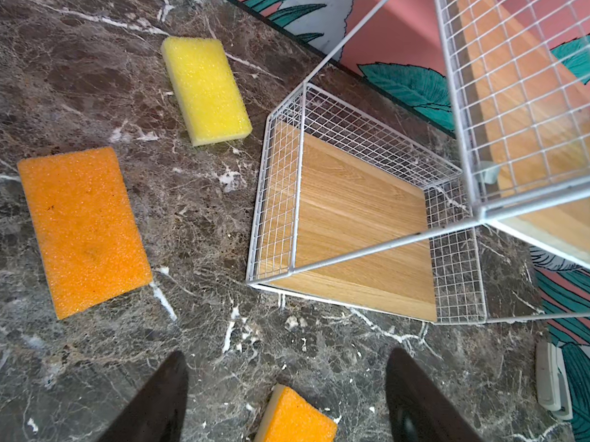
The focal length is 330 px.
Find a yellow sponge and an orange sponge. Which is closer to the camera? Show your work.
Yellow sponge: pixel (217, 122), depth ≈ 35.7 cm
Orange sponge: pixel (94, 259), depth ≈ 25.5 cm
Depths: 25.5 < 35.7
Answer: orange sponge
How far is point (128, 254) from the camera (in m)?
0.27
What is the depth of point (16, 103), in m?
0.28
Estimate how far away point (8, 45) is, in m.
0.29
